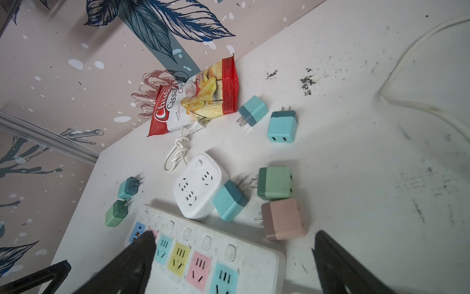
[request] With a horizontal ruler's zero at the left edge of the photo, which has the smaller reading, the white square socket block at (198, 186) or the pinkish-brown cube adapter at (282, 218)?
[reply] the white square socket block
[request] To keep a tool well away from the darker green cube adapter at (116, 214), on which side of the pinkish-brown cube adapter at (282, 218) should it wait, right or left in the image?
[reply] right
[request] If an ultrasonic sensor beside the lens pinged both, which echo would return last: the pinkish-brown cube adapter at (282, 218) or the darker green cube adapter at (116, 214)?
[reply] the darker green cube adapter
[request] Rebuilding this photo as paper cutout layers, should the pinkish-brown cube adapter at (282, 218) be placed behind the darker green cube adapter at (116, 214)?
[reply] no
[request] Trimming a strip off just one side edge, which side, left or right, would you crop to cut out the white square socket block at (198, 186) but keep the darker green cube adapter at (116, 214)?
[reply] right
